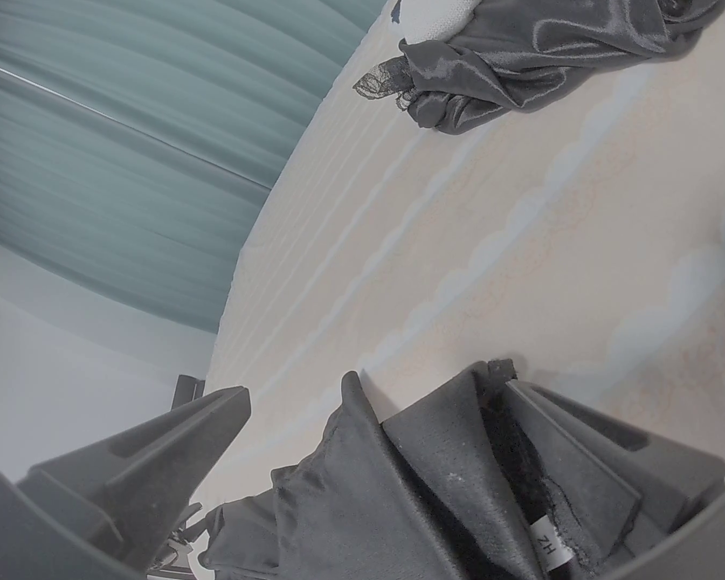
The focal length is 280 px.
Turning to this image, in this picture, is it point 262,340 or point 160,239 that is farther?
point 160,239

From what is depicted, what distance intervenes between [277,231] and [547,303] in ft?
2.223

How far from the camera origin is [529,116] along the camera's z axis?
12.8 cm

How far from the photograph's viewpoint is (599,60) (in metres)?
0.080

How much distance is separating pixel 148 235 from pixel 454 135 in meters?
2.131

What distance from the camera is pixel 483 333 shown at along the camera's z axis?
5.00 inches

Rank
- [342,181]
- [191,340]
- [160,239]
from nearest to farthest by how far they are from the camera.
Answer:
1. [342,181]
2. [160,239]
3. [191,340]

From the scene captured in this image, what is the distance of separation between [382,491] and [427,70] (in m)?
0.267

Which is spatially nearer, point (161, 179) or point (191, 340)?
point (161, 179)

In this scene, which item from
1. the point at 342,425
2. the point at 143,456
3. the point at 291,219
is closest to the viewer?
the point at 143,456

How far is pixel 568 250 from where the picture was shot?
0.327 feet

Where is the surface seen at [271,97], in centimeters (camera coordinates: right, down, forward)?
(-46.4, -94.4, 115.6)

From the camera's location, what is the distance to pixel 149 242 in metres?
1.663

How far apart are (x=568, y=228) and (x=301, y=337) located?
28.2 cm

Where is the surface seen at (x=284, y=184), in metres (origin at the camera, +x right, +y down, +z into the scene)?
(-0.290, -0.381, 0.953)

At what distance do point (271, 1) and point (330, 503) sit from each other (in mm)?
1604

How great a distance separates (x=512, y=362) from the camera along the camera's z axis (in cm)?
11.0

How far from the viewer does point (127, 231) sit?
5.121 ft

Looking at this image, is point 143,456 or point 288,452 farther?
point 288,452

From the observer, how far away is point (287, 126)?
1.281m

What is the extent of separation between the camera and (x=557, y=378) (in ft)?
0.303

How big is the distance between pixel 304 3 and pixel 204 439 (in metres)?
1.542

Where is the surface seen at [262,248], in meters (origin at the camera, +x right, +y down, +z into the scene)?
(-0.299, -0.120, 0.802)
